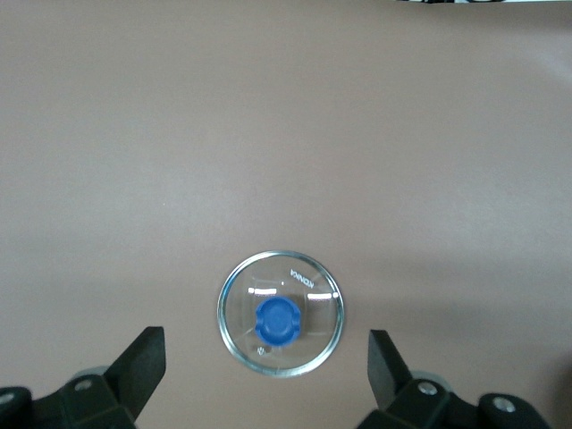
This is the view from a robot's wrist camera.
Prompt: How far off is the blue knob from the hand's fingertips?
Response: 27.2 centimetres

